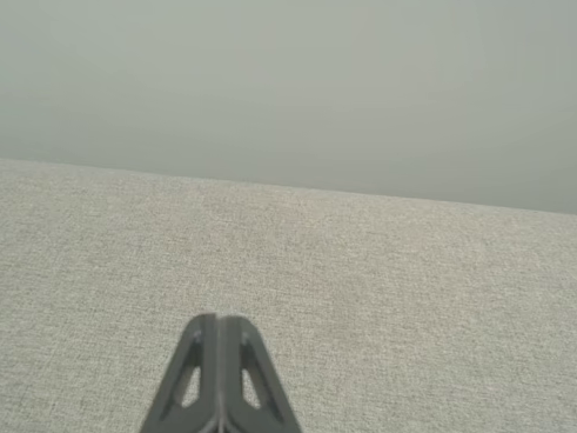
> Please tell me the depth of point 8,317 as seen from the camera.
0.283 m
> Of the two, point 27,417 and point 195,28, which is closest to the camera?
point 27,417
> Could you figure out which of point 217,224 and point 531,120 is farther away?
point 531,120
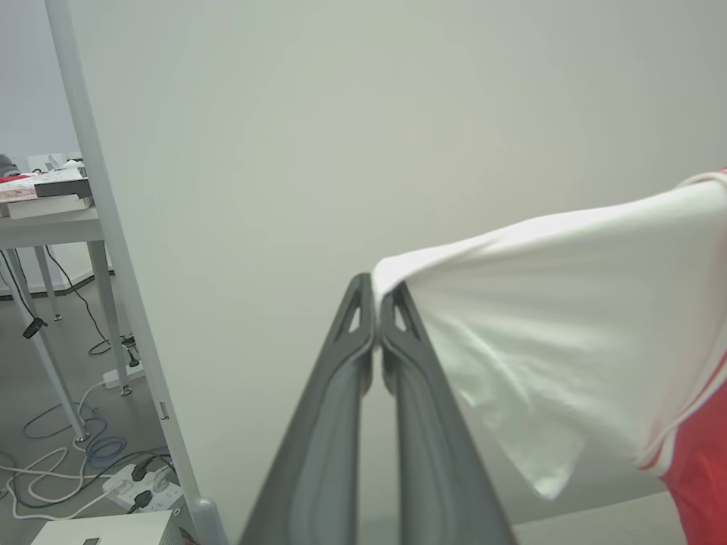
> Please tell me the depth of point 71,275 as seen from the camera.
2.562 m
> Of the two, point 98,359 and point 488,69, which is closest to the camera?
point 488,69
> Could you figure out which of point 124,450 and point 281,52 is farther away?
point 124,450
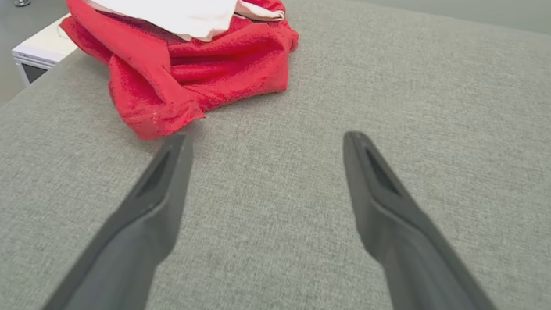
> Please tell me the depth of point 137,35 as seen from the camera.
0.260 m
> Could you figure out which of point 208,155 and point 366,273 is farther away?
point 208,155
